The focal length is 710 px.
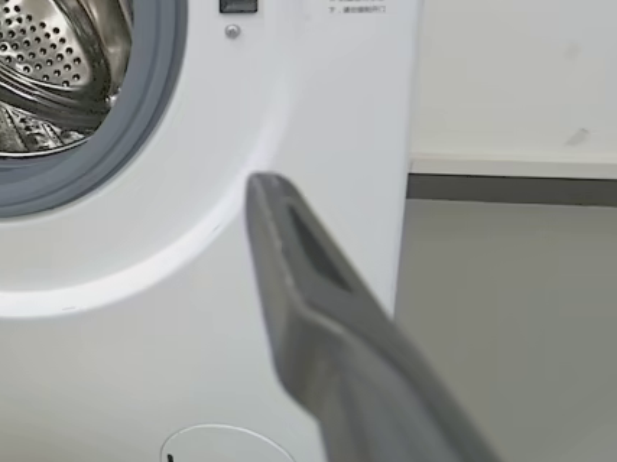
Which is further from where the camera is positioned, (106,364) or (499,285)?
(499,285)

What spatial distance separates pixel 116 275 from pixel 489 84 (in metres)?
0.69

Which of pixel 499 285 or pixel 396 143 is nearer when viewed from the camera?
pixel 396 143

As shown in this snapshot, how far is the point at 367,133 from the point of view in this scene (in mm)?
443

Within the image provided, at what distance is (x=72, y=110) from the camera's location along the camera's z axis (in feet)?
2.67

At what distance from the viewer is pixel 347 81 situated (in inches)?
16.76

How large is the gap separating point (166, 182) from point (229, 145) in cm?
5.3

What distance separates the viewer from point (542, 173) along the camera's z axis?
1.11m

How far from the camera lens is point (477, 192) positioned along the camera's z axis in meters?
1.14

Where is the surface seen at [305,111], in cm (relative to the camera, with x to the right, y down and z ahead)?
(-0.2, -7.1, 43.7)

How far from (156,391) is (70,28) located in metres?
0.47

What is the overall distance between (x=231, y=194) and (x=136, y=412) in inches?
8.71

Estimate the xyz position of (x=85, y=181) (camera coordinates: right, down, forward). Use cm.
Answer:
(-15.4, -3.4, 48.7)

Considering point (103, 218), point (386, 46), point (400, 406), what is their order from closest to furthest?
point (400, 406) < point (386, 46) < point (103, 218)

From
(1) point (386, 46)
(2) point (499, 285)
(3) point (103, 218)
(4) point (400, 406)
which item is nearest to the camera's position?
(4) point (400, 406)

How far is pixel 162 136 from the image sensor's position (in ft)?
1.54

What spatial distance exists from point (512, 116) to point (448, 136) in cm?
8.3

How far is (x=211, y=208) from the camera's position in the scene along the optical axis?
49.4cm

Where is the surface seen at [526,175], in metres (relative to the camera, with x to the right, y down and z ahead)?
(0.290, -0.082, 1.117)

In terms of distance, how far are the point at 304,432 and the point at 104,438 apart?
16.9 cm

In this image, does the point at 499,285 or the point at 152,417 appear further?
the point at 499,285

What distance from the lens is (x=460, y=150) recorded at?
3.633 ft

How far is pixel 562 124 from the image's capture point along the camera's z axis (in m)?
1.08
